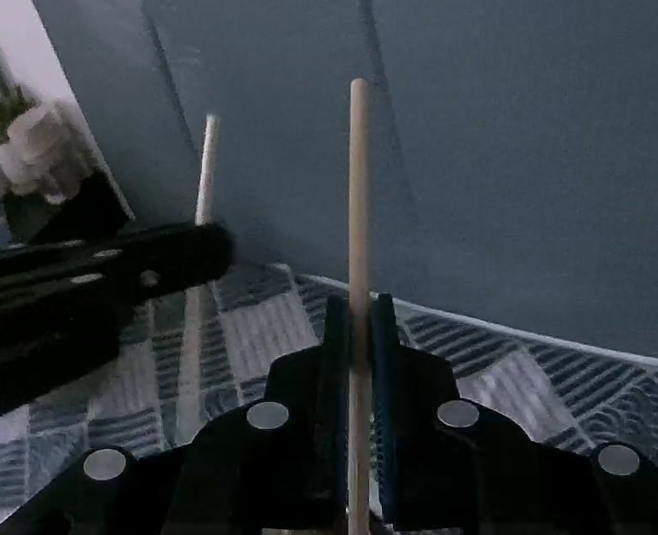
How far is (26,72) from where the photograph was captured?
522 mm

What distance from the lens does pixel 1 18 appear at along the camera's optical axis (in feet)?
1.547

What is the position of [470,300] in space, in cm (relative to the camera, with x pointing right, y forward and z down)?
(11.1, 40.4, 2.8)

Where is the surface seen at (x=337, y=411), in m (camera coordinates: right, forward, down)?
(0.001, 0.091, 0.026)

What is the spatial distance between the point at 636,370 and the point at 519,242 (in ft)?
0.499

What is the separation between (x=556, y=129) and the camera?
0.831 ft

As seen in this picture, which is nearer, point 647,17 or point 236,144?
point 647,17

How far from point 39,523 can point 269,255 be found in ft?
1.480

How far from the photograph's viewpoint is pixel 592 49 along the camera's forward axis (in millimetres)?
210

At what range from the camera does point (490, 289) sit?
381mm

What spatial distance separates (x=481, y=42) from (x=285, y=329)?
0.302 metres

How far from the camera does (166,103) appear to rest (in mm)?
421

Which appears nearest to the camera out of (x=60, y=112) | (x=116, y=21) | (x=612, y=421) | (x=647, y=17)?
(x=647, y=17)

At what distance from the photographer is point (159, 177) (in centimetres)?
51.6

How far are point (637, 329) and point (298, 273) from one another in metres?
0.307

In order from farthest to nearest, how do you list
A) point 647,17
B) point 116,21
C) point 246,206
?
point 246,206, point 116,21, point 647,17

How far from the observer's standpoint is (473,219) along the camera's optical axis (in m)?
0.337

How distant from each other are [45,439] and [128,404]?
3.72 inches

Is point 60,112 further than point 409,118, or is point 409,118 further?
point 60,112

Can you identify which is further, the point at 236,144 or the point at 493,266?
the point at 236,144

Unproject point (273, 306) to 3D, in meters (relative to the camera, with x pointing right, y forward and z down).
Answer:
(-0.051, 0.484, 0.037)

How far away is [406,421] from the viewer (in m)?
0.089

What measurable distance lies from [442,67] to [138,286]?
0.201 meters
